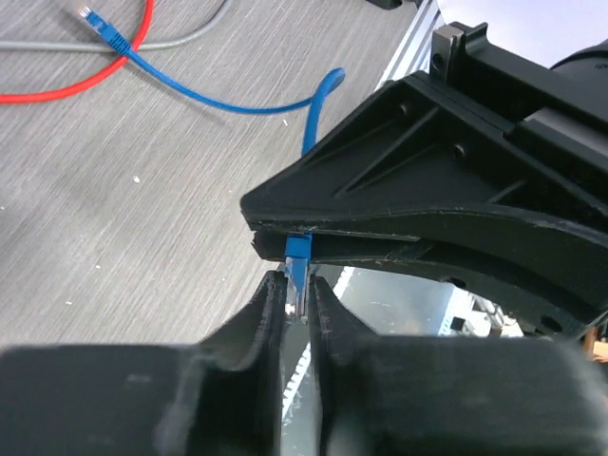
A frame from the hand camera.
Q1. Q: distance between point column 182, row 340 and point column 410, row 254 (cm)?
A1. 30.3 cm

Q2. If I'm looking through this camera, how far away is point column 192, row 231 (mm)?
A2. 367 mm

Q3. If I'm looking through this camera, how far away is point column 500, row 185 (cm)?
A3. 11.9 cm

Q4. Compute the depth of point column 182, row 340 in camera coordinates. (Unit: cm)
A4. 37.1 cm

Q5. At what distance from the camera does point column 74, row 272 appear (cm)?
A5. 29.7 cm

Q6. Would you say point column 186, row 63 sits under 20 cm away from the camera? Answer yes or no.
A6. no

